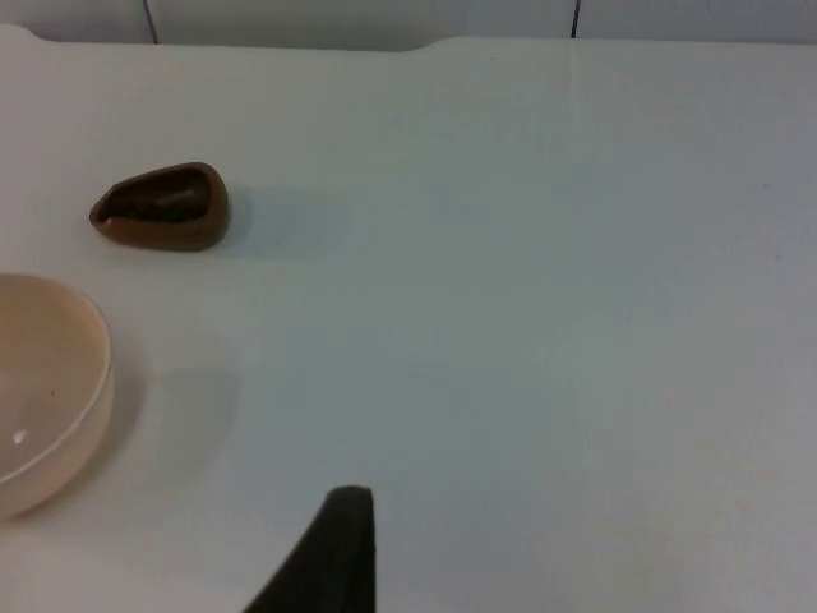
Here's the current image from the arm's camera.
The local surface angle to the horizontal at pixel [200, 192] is 27°.
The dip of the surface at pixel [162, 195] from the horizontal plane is 26°.
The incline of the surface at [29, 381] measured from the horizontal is 31°.
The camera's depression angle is 48°.
